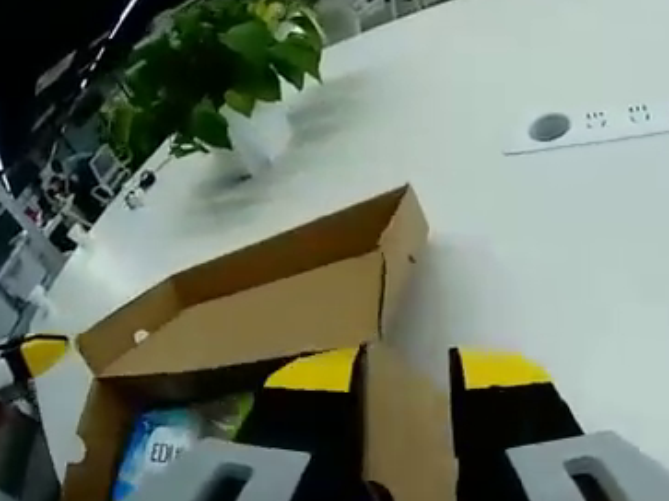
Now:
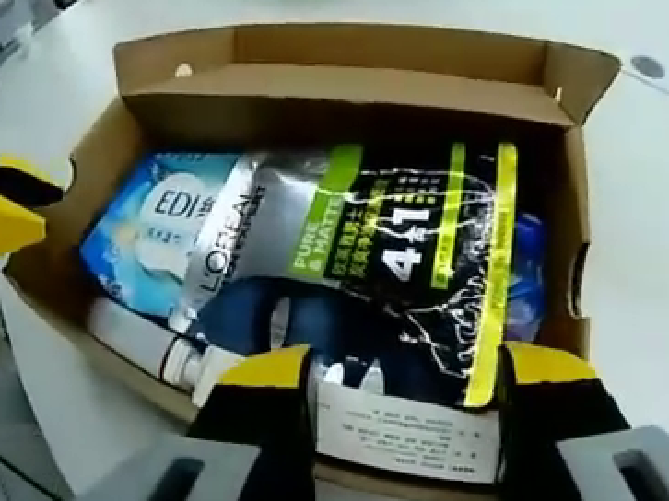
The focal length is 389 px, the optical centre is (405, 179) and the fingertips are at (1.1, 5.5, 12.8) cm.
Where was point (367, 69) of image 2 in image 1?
[262, 286]
